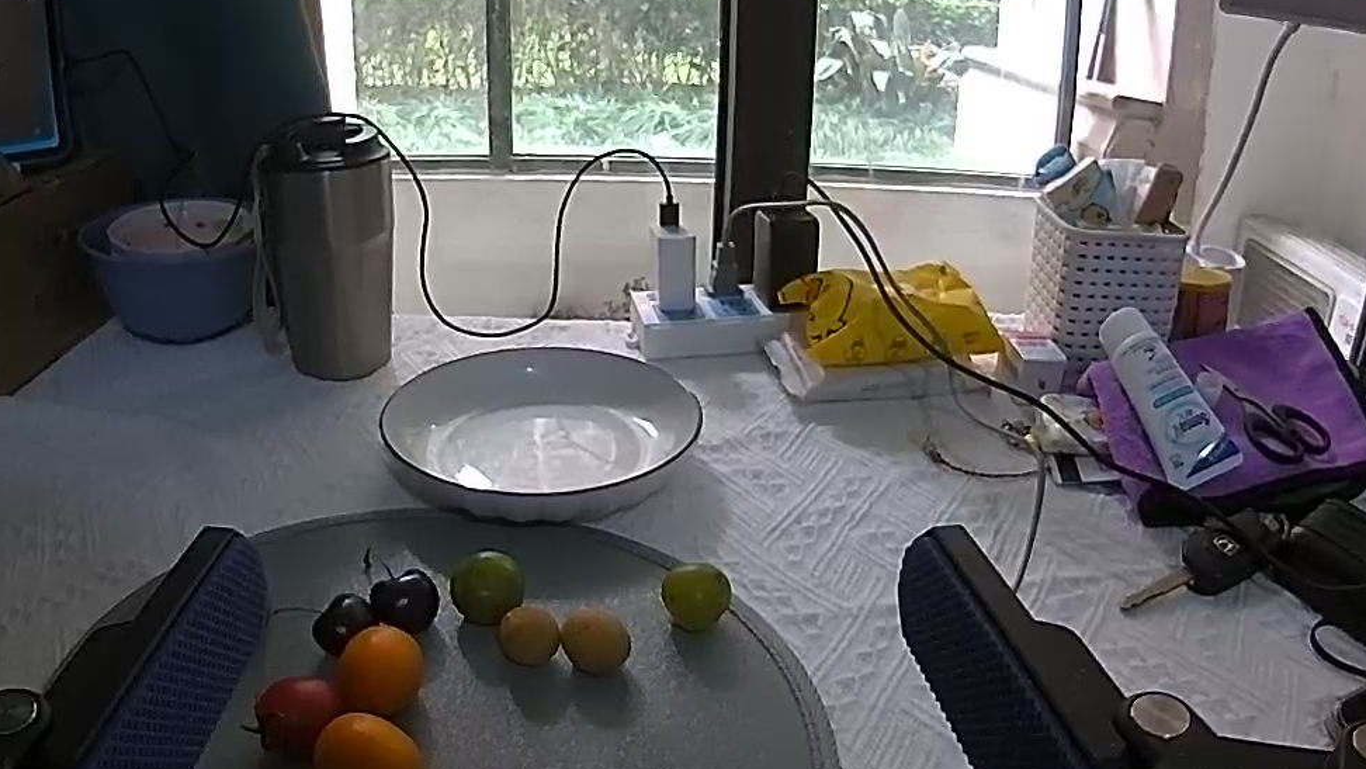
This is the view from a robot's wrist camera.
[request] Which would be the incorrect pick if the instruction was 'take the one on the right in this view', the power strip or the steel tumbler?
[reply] The steel tumbler.
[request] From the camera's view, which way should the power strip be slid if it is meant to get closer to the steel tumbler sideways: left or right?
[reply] Left.
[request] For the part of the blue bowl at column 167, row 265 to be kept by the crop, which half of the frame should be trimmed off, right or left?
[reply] Right.
